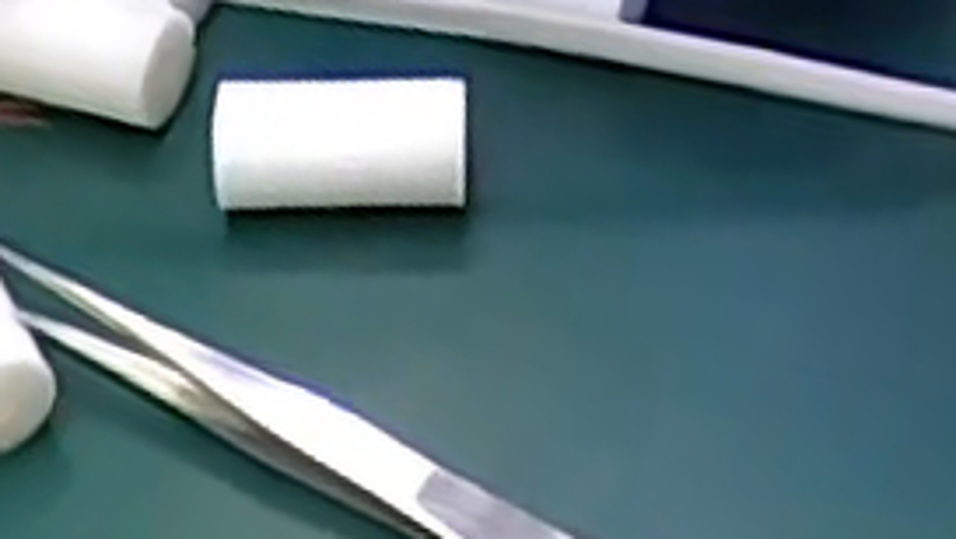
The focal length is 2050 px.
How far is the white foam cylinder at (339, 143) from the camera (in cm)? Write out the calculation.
Edges: (211, 145), (469, 142)
Actual span ≈ 4.1 cm
Apparent span = √((469 − 211)² + (145 − 142)²) = 258 px
Depth = focal length × actual span ÷ apparent span = 2050 × 4.1 ÷ 258 = 32.6 cm
